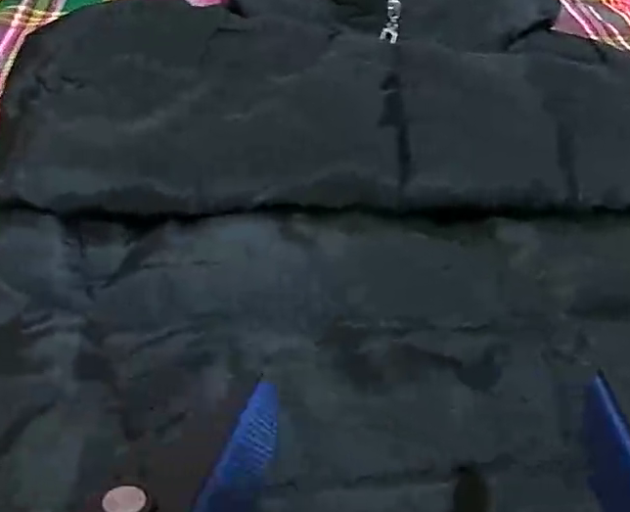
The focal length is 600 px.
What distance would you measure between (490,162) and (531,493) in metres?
0.17

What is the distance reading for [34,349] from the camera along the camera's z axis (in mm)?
206

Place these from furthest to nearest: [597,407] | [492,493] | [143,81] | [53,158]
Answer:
[143,81] > [53,158] > [492,493] > [597,407]

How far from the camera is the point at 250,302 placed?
233 millimetres

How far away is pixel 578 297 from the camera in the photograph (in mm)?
247

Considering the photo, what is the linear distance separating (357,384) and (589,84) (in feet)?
0.86

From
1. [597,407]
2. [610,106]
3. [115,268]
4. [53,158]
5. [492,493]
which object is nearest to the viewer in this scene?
[597,407]

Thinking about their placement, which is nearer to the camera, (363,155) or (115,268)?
(115,268)

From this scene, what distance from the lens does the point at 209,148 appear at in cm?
27.3

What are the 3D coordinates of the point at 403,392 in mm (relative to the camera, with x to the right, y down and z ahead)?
(30, 48, 206)

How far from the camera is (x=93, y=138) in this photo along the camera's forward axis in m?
0.28

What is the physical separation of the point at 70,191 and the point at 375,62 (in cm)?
18.2

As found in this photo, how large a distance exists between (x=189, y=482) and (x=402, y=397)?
132 mm

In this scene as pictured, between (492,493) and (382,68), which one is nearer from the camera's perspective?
(492,493)

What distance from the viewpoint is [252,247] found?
0.827ft

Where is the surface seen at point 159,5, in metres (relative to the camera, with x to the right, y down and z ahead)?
(-0.098, -0.147, 0.333)

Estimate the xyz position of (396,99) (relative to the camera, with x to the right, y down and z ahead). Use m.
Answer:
(0.042, -0.083, 0.311)

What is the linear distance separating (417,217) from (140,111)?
14.9 cm

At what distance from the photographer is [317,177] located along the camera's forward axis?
270 mm

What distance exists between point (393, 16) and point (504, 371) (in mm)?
285

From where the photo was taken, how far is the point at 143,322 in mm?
221

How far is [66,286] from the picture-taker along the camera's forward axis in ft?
0.76

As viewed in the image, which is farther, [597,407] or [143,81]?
[143,81]
